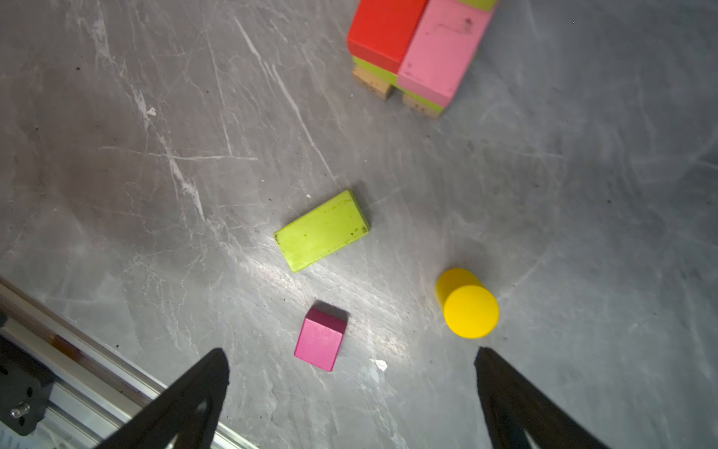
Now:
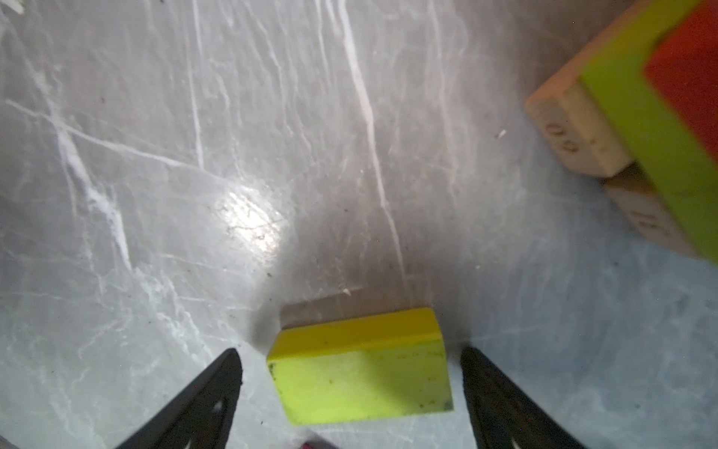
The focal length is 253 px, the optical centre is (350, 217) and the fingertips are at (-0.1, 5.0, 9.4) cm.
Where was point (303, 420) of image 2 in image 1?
[298, 268]
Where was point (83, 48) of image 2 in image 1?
[179, 120]
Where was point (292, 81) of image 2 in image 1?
[262, 104]
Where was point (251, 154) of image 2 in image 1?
[251, 141]
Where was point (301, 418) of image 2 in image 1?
[297, 266]
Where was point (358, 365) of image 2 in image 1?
[315, 220]
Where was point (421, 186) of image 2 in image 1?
[326, 130]
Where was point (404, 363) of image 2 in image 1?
[336, 211]
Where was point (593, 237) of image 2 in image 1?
[411, 127]
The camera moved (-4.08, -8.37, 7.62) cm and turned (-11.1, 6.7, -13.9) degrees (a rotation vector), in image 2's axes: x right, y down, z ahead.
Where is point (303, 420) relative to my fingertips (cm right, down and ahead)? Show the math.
Match in image 1: (298, 268)
Lens distortion: small
With the camera's turn undone = (298, 268) rotated by (11.1, -6.7, 13.9) degrees = (262, 202)
Parallax in y = 202 - 420 = -218 px
Pixels from centre = 202 - 217 = -15 px
Depth = (focal length * move down - pixels from centre * move ahead) / parallax = (253 * (-8.37) - (-15) * 7.62) / (-218) = (-2117.61 - (-114.3)) / (-218) = -2003.31 / (-218) = 9.2 cm
Right of the camera ≈ -1.7 cm
Down from the camera ≈ 7.0 cm
From the fingertips = (right, down, depth) - fingertips = (-1.7, 7.0, 9.2) - (-0.1, 5.0, 9.4) = (-1.6, 2.0, -0.2) cm
Between the fingers? maybe
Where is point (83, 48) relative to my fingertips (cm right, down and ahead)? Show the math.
Match in image 1: (179, 120)
Lens distortion: small
With the camera's turn undone = (179, 120) rotated by (11.1, -6.7, 13.9) degrees = (149, -8)
Parallax in x = 149 - 83 = 66 px
Pixels from centre = 149 - 350 = -201 px
Depth = (focal length * move right - pixels from centre * move ahead) / parallax = (253 * (-4.08) - (-201) * 7.62) / 66 = (-1032.24 - (-1531.62)) / 66 = 499.38 / 66 = 7.6 cm
Right of the camera ≈ -8.0 cm
Down from the camera ≈ -4.8 cm
From the fingertips = (right, down, depth) - fingertips = (-8.0, -4.8, 7.6) - (-0.1, 5.0, 9.4) = (-7.9, -9.8, -1.8) cm
Between the fingers? no
